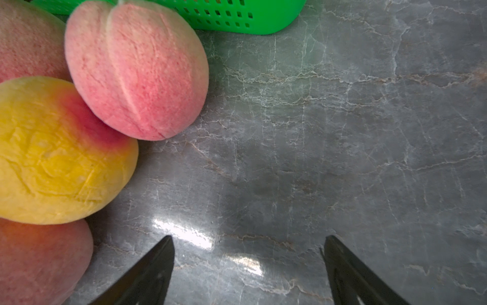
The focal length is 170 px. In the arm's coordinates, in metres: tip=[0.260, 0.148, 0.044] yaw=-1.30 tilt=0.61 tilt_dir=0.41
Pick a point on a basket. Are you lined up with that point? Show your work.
Basket: pixel (261, 17)
Spot straight below the gripper: (251, 226)
Offset right in the picture ≈ 0.007 m
Offset up in the picture ≈ 0.135 m
Picture right, in the arm's axes = (cos(yaw), sin(yaw)) = (cos(-1.30), sin(-1.30)) = (0.267, -0.964)
Picture up, in the arm's axes = (-sin(yaw), cos(yaw)) = (0.964, 0.267)
Move = offset right * picture right + offset up * picture up = 0.007 * (0.267, -0.964) + 0.135 * (0.964, 0.267) = (0.132, 0.029) m
New position = tip + move = (0.260, 0.148) + (0.132, 0.029) = (0.392, 0.177) m
Length of the move = sqrt(0.132^2 + 0.029^2) = 0.135 m
Lined up (within 0.02 m)? 0.135 >= 0.02, so no
